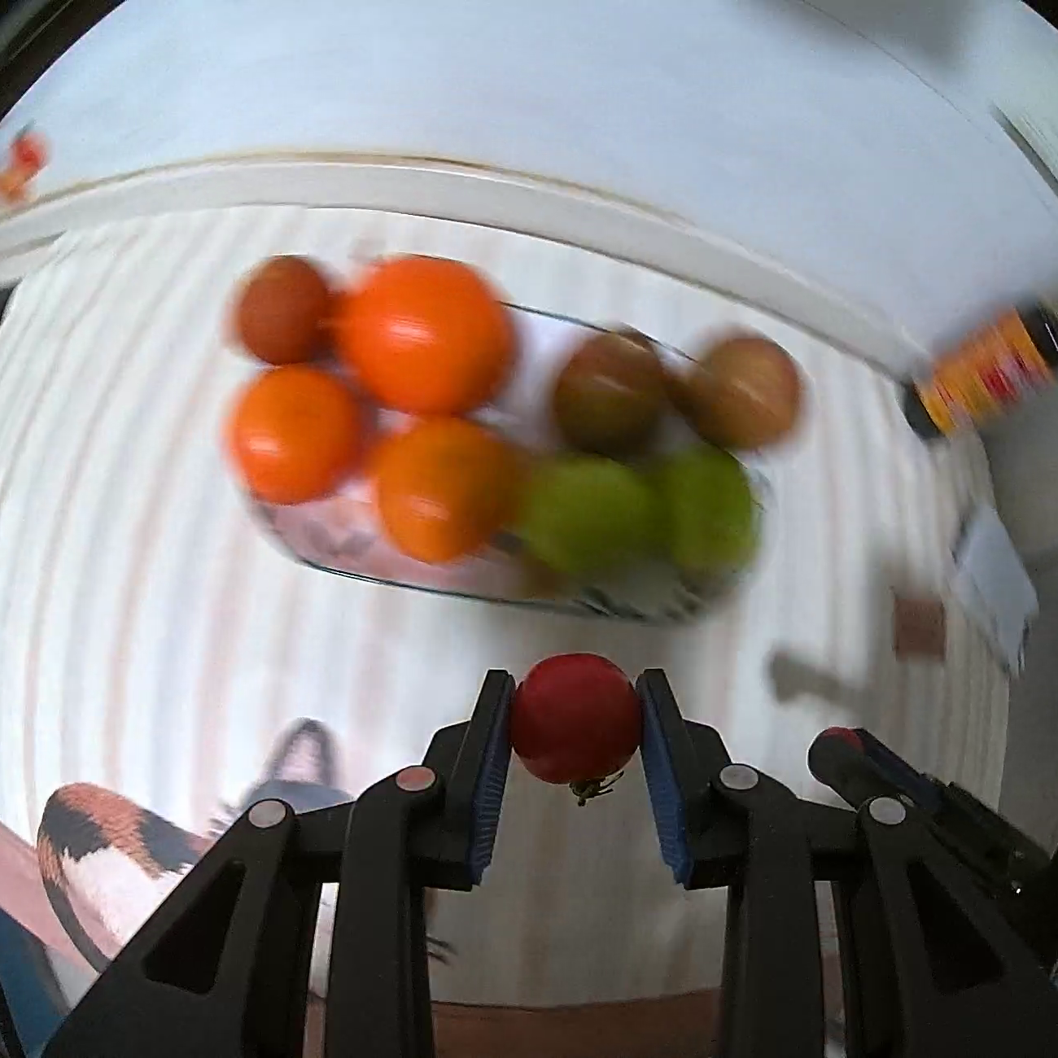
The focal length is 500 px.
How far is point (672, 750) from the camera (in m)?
0.087
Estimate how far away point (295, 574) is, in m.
0.219
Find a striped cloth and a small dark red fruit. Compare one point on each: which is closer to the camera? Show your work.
Striped cloth: at (199, 662), depth ≈ 19.4 cm
Small dark red fruit: at (574, 718), depth ≈ 10.5 cm
Compare the depths: 10.5 < 19.4
Closer to the camera: small dark red fruit
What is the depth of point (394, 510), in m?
0.190
